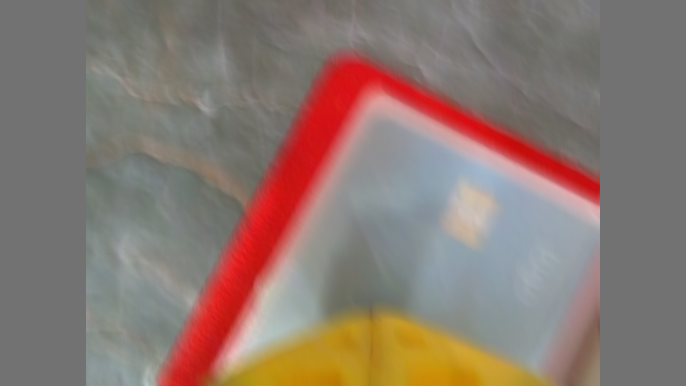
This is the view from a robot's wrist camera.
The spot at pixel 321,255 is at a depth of 0.102 metres.
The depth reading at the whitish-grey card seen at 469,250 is 0.097 metres.
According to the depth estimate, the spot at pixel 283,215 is 0.104 metres from the camera.
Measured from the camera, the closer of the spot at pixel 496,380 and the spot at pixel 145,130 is the spot at pixel 496,380.
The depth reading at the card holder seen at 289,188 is 0.105 metres.
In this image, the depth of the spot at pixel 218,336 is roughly 0.107 metres.
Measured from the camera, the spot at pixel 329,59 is 0.110 metres away.
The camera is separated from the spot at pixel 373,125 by 0.102 metres.
